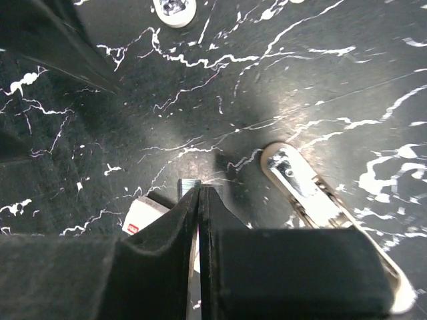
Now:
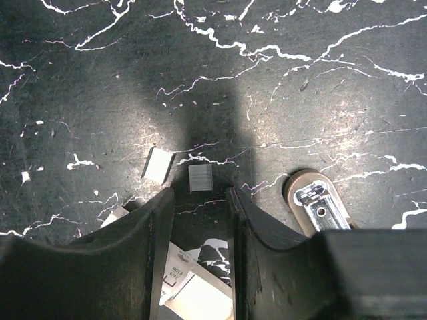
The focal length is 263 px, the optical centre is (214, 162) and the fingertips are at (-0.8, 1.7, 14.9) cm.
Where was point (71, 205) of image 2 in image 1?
[111, 201]
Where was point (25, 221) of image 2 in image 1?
[84, 218]
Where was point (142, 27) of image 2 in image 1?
[135, 66]
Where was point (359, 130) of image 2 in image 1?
[310, 102]
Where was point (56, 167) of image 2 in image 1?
[97, 175]
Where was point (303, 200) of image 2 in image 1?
[273, 166]
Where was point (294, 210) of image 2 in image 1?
[269, 175]
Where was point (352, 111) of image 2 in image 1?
[301, 88]
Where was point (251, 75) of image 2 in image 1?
[216, 80]
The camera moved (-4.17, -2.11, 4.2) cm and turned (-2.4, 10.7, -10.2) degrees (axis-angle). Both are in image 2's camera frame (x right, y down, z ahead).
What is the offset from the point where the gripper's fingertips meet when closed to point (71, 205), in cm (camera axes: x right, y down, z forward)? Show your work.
In image 1: (111, 201)
Lens distortion: small
With the camera's turn undone = (111, 201) rotated by (2.4, -10.7, 10.2) degrees = (45, 168)
Shift in y = 168 - 205 = -37 px
Pixels from centre = 168 - 162 = 6 px
Depth = (focal length * move down - pixels from centre * move ahead) / shift = (263 * (-2.11) - 6 * 4.2) / (-37) = (-554.93 - 25.2) / (-37) = -580.13 / (-37) = 15.7 cm
Right of the camera = (x - centre x) * depth / focal length = (71 - 214) * 15.7 / 263 = -8.5 cm
Down from the camera = (y - centre y) * depth / focal length = (205 - 162) * 15.7 / 263 = 2.6 cm
From the fingertips = (right, down, depth) - fingertips = (-8.5, 2.6, 15.7) - (-0.8, 1.7, 14.9) = (-7.7, 0.9, 0.8) cm
Between the fingers? no
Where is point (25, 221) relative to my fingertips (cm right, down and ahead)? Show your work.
In image 1: (84, 218)
Lens distortion: small
With the camera's turn undone = (84, 218) rotated by (2.4, -10.7, 10.2) degrees = (9, 182)
Shift in y = 182 - 221 = -39 px
Pixels from centre = 182 - 162 = 20 px
Depth = (focal length * move down - pixels from centre * move ahead) / shift = (263 * (-2.11) - 20 * 4.2) / (-39) = (-554.93 - 84) / (-39) = -638.93 / (-39) = 16.4 cm
Right of the camera = (x - centre x) * depth / focal length = (25 - 214) * 16.4 / 263 = -11.8 cm
Down from the camera = (y - centre y) * depth / focal length = (221 - 162) * 16.4 / 263 = 3.7 cm
From the fingertips = (right, down, depth) - fingertips = (-11.8, 3.7, 16.4) - (-0.8, 1.7, 14.9) = (-11.0, 2.0, 1.5) cm
Between the fingers? no
